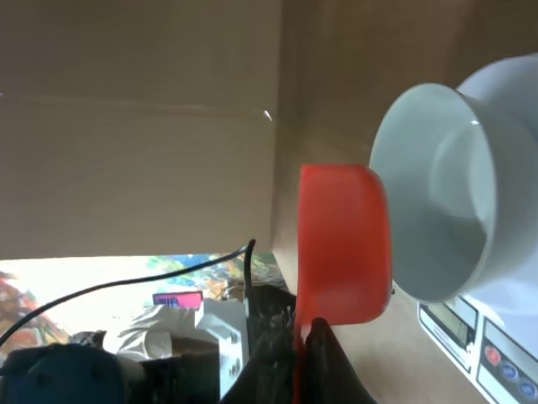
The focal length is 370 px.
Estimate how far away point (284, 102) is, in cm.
89.4
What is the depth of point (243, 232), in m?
1.068
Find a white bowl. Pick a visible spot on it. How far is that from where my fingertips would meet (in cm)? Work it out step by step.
Where the fingertips would meet: at (304, 334), depth ≈ 9.5 cm
White bowl: at (458, 164), depth ≈ 23.2 cm
Ahead = object depth - fingertip depth = 23.2 - 9.5 = 13.7 cm
Right of the fingertips ≈ 9.8 cm
Down from the fingertips ≈ -5.8 cm
Straight-line distance = sqrt(ahead^2 + right^2 + down^2) = sqrt(13.7^2 + 9.8^2 + (-5.8)^2) = 17.8 cm
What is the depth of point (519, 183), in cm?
15.8
